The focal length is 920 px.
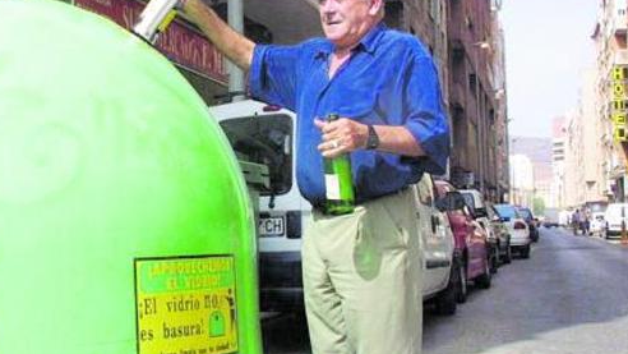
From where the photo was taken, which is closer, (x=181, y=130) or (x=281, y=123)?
(x=181, y=130)

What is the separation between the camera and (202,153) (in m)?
2.23

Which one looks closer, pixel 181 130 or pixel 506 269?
pixel 181 130

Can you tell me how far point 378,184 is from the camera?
3055 millimetres

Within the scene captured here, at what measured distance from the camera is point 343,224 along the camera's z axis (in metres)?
3.07

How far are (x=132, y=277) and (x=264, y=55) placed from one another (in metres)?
1.52

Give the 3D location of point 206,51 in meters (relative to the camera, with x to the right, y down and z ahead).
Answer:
(-1.74, -2.02, 14.71)

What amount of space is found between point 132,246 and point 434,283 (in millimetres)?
7353

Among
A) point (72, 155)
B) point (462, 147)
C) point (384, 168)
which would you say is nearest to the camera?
point (72, 155)

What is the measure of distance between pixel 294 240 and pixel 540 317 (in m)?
4.36

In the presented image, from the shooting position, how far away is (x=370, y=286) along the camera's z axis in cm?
304

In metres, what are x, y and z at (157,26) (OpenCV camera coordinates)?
(-0.45, -0.43, 2.60)

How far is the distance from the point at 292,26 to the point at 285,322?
34.6ft

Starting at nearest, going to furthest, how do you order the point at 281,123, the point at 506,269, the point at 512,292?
the point at 281,123, the point at 512,292, the point at 506,269

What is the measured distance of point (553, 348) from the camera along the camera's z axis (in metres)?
7.85

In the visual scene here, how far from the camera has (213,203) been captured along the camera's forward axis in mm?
2204

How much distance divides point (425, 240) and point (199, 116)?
6349 mm

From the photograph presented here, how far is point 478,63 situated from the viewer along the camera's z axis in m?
68.0

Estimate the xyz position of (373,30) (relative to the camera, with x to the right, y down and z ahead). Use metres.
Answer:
(0.20, -0.50, 3.15)

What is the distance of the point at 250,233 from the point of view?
241cm

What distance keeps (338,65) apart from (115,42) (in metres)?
1.11

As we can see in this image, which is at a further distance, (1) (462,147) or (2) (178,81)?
(1) (462,147)

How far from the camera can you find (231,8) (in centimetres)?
1117
